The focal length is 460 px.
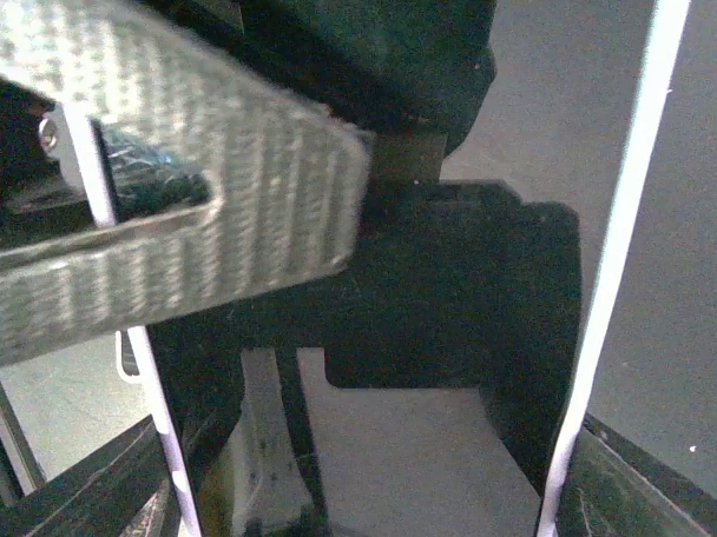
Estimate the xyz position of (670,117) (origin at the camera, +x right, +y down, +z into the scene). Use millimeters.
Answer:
(187, -91, 277)

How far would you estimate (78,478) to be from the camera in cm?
6.4

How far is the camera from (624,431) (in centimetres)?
23.7

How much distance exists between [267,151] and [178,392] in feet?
0.163

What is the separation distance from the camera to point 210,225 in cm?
4.5

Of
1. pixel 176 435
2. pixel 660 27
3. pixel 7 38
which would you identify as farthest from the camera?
pixel 176 435

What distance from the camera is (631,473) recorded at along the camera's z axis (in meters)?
0.065

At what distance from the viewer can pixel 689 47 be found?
0.287m

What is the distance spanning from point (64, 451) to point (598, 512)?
0.345 metres

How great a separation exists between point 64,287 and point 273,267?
0.020 metres

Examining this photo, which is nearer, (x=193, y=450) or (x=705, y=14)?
(x=193, y=450)

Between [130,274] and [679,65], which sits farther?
[679,65]

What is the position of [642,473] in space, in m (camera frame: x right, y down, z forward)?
(0.040, 0.029, 0.064)

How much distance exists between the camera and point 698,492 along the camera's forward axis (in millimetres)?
60

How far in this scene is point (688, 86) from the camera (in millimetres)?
281

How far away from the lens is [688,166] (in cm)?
26.7

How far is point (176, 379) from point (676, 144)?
1.008 ft

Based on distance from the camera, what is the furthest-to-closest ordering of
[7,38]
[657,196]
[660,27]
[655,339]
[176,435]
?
[657,196], [655,339], [176,435], [660,27], [7,38]

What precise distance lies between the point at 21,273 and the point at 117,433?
309mm

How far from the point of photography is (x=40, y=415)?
0.320m

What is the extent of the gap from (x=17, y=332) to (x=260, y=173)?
0.029m

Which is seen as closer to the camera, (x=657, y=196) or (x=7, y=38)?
(x=7, y=38)

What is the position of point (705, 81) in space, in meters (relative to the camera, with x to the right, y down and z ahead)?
(0.209, -0.112, 0.279)
